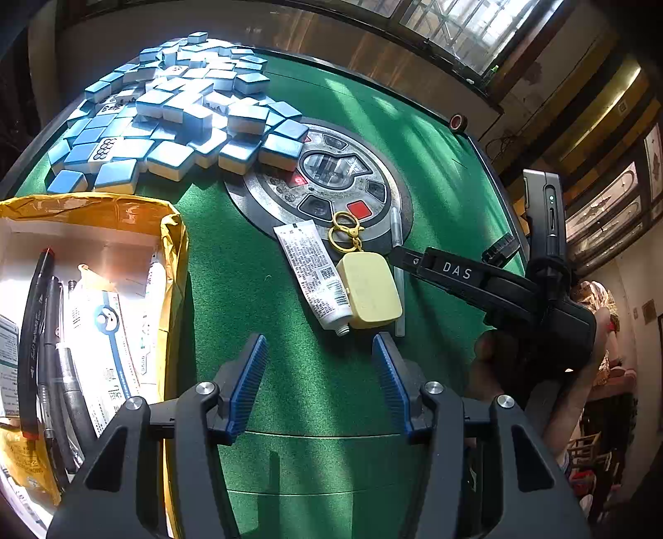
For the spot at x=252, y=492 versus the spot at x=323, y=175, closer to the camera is the spot at x=252, y=492.
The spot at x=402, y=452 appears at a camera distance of 0.169 meters.
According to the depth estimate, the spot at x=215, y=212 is 0.206 meters from the camera.
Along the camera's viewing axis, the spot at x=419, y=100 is 1.023 meters out.
